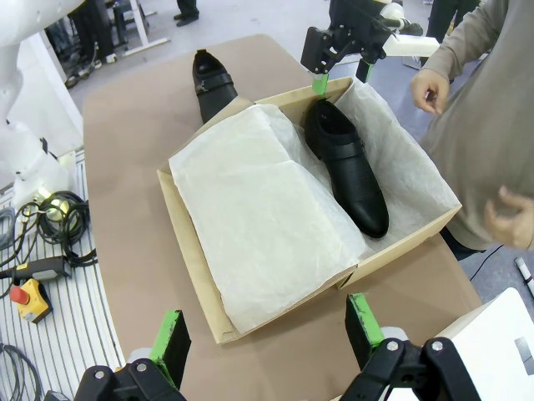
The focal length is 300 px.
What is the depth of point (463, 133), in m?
0.453
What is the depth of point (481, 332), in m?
0.289
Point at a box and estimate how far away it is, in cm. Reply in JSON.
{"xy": [294, 104], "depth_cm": 47.5}
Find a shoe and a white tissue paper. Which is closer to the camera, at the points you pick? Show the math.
Shoe: at (362, 209), depth ≈ 44.5 cm
White tissue paper: at (275, 233), depth ≈ 36.8 cm
Depths: 36.8 < 44.5
Answer: white tissue paper
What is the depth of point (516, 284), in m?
1.068
